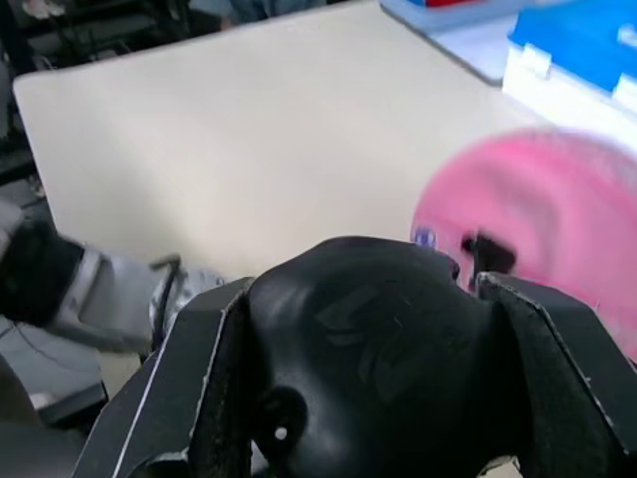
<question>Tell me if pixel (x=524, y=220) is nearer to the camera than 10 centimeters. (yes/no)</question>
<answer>No.</answer>
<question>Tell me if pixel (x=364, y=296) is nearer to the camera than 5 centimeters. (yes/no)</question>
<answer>No.</answer>
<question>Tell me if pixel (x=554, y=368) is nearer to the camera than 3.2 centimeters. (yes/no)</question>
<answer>No.</answer>
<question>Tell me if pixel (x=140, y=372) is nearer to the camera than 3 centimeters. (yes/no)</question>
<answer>No.</answer>
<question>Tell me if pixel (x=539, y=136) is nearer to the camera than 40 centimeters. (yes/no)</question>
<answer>Yes.</answer>
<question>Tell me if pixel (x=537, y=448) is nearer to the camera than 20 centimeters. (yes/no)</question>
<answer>Yes.</answer>
